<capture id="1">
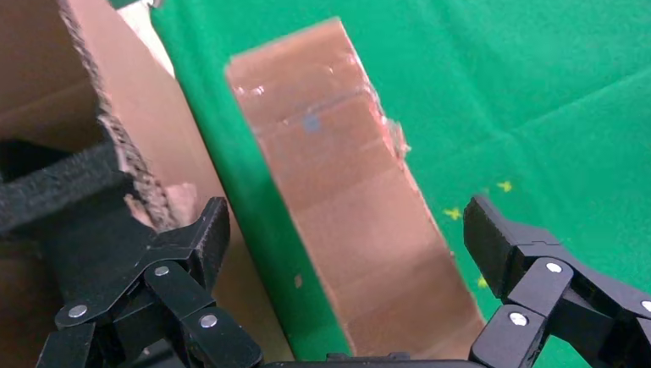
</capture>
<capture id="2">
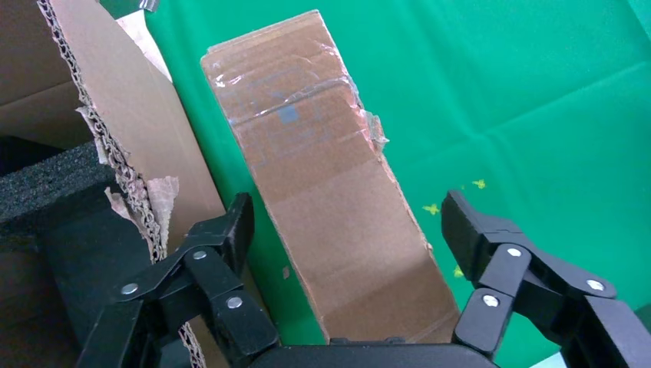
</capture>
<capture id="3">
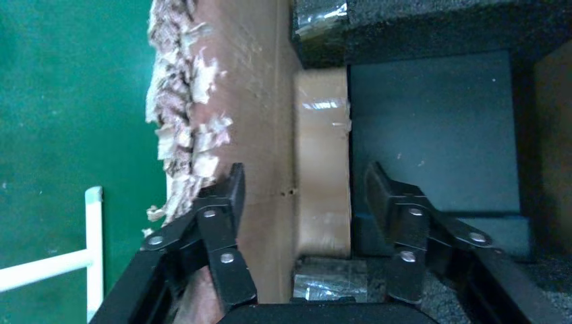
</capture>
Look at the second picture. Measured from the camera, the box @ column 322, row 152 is 136 mm away.
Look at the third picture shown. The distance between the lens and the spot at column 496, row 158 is 310 mm.
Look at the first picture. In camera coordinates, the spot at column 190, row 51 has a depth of 384 mm.
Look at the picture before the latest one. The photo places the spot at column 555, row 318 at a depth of 101 mm.
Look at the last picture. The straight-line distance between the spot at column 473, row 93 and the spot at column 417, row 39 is 93 mm.
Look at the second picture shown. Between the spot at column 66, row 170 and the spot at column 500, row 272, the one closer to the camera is the spot at column 500, row 272.
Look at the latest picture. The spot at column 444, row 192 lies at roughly 322 mm from the camera.
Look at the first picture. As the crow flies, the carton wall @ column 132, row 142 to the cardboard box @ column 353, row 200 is 118 mm.
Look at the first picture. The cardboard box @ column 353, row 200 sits 145 mm from the camera.
